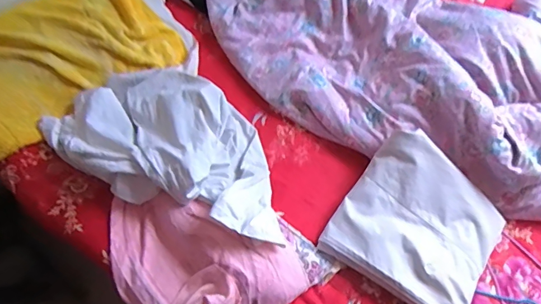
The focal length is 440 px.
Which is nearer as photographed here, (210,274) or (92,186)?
(210,274)

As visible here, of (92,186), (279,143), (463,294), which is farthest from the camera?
(279,143)

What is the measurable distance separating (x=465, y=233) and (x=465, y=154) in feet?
0.558

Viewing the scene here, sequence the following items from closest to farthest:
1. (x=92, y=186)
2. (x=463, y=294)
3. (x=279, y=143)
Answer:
1. (x=463, y=294)
2. (x=92, y=186)
3. (x=279, y=143)

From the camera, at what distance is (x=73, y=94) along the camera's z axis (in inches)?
39.22

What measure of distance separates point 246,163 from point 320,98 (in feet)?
0.805

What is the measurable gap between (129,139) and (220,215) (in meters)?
0.286

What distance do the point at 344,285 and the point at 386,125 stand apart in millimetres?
377

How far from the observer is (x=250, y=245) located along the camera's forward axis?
0.836 meters

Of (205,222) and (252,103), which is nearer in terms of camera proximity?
(205,222)

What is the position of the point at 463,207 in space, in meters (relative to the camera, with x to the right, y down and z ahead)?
(0.409, 0.118, 0.905)

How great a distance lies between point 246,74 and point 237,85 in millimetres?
50

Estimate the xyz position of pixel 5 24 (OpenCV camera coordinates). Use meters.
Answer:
(-0.557, -0.265, 0.985)

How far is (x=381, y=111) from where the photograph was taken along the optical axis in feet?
3.335

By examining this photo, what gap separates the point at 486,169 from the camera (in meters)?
0.911

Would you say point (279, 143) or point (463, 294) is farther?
point (279, 143)

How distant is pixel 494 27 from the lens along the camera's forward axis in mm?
1008

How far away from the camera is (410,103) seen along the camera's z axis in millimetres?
984

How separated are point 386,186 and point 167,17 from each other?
0.655 metres

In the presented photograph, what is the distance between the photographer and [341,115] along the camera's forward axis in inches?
41.07

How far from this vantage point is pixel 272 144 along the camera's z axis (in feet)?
3.362

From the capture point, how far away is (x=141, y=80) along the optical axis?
39.70 inches

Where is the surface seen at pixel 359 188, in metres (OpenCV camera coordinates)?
(0.189, 0.079, 0.925)
